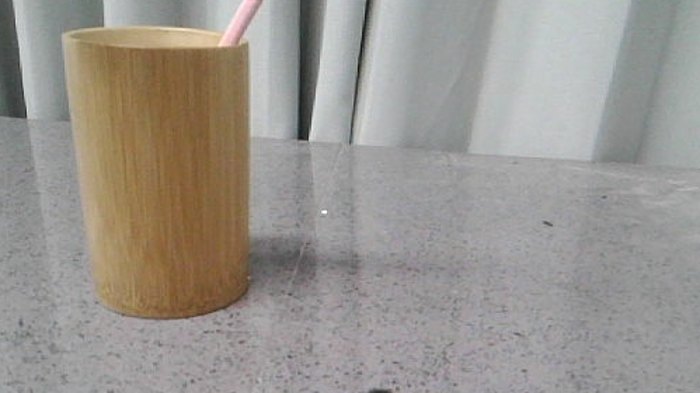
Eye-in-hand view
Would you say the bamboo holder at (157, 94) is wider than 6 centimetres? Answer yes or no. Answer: Yes.
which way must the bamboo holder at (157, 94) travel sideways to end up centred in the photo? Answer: right
